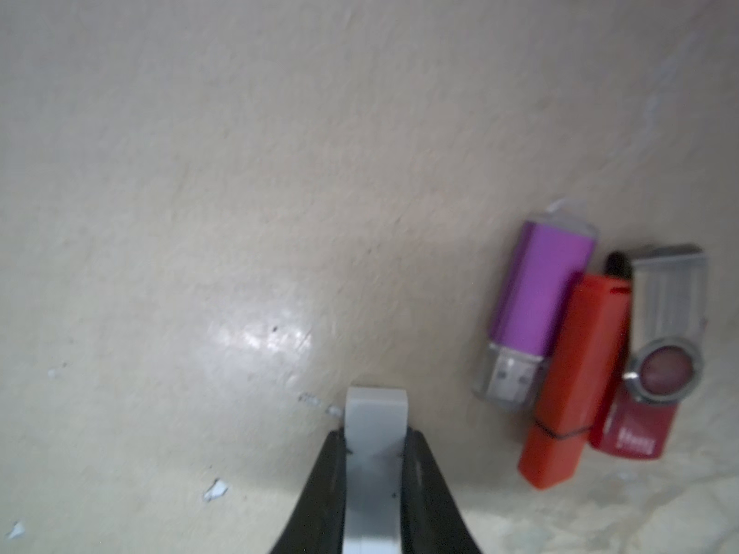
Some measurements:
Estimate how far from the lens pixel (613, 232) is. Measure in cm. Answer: 8.2 centimetres
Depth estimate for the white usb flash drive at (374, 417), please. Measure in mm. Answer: 90 millimetres
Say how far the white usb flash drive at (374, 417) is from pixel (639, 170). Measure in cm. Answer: 9.3 centimetres
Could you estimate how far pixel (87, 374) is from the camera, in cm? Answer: 10.1 centimetres
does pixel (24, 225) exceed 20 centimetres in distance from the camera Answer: no
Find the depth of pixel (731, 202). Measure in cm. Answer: 7.8 centimetres
